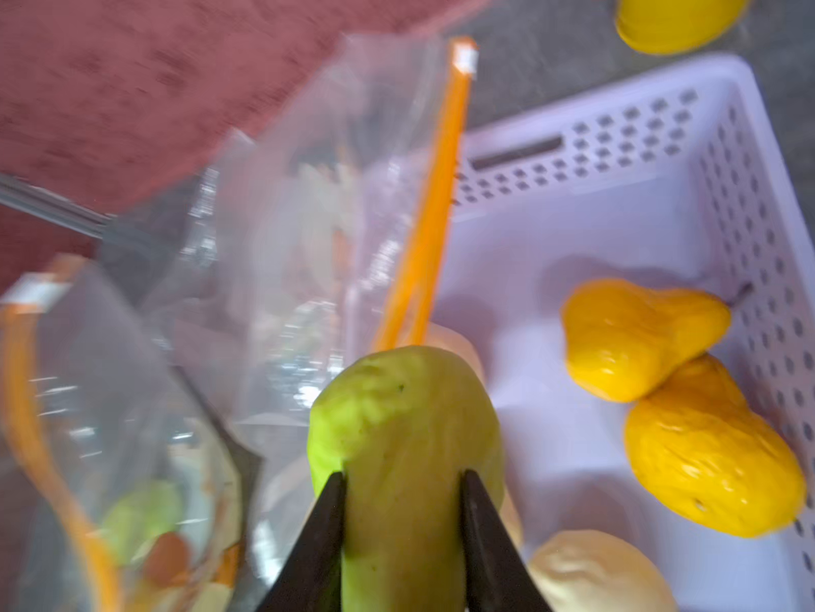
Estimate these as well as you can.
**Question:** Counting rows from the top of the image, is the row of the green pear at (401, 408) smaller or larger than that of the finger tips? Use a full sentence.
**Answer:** The row number is smaller for the green pear at (401, 408).

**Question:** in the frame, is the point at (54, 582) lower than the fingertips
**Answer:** Yep.

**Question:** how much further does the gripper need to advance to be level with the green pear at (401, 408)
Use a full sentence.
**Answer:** Only counting the approach direction, the green pear at (401, 408) is forward of the fingertip plane by 0.4 inches.

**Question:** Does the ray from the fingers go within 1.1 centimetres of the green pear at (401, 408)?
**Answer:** nope

